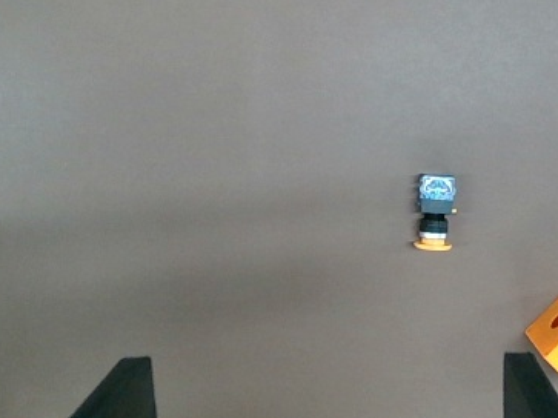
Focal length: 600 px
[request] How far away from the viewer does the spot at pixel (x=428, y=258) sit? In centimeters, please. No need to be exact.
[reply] 63
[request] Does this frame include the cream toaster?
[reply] No.
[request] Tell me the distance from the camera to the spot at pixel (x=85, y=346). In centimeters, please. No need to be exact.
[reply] 69
